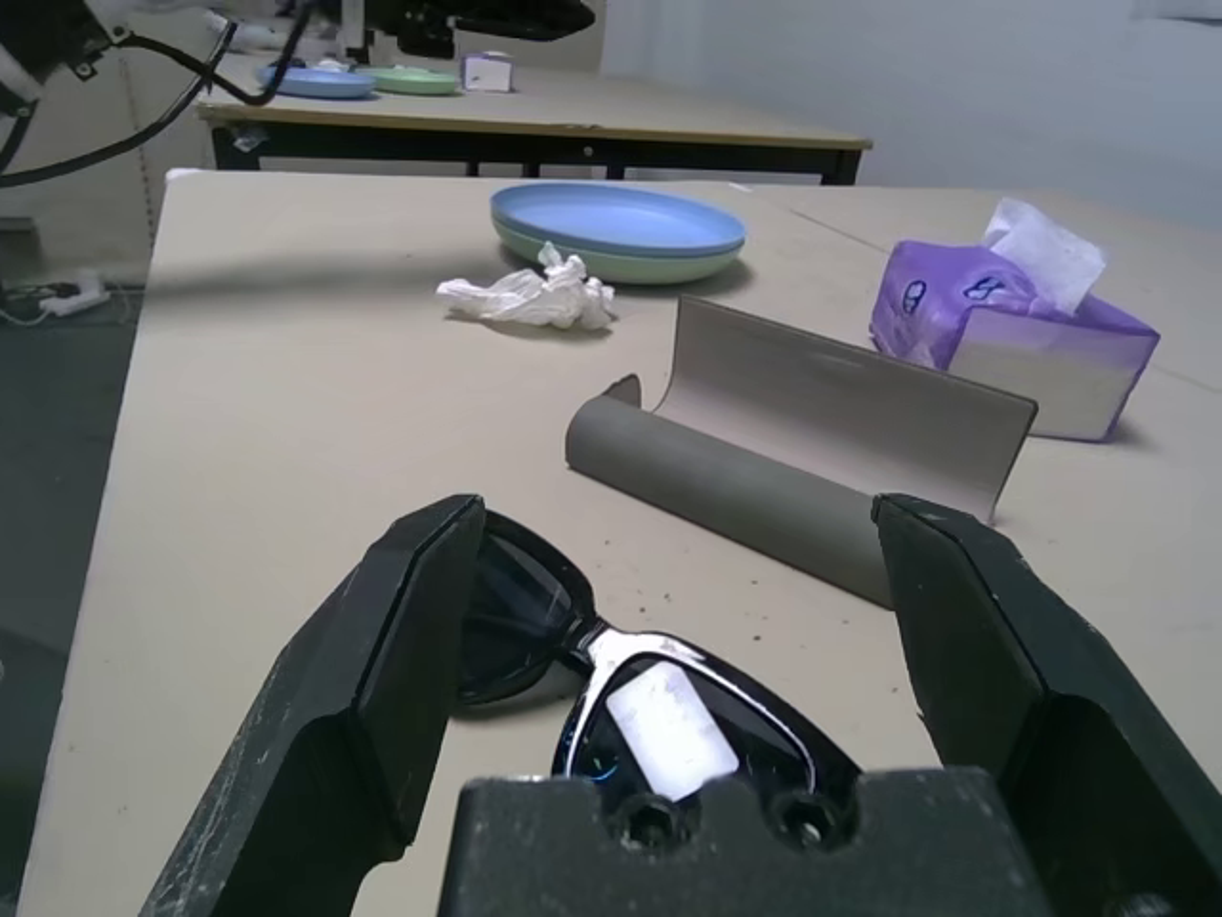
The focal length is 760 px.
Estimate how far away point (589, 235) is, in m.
0.57
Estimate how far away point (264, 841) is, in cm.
6.8
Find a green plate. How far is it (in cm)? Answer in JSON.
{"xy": [617, 268], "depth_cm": 48.4}
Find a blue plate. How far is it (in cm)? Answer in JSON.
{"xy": [583, 214], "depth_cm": 60.4}
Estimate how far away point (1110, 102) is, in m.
1.46
